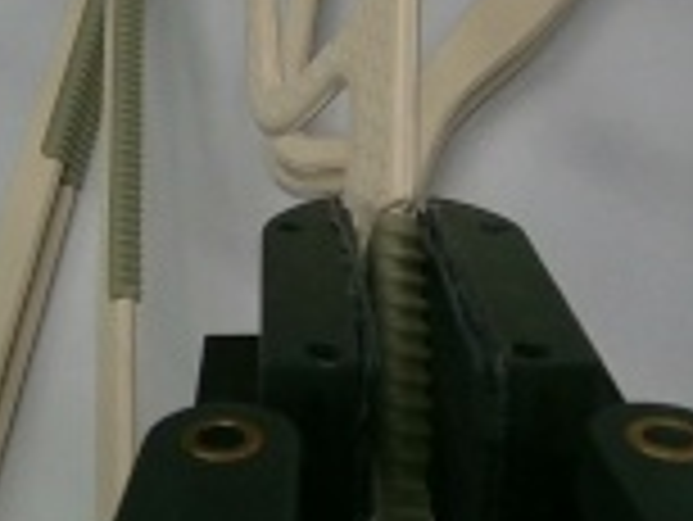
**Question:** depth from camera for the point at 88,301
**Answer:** Looks like 201 mm.

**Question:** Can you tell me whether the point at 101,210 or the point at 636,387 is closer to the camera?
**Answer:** The point at 636,387 sits closer.

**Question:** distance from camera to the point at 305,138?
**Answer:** It's roughly 197 mm from the lens.

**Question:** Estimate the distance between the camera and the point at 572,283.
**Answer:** Depth: 173 mm.

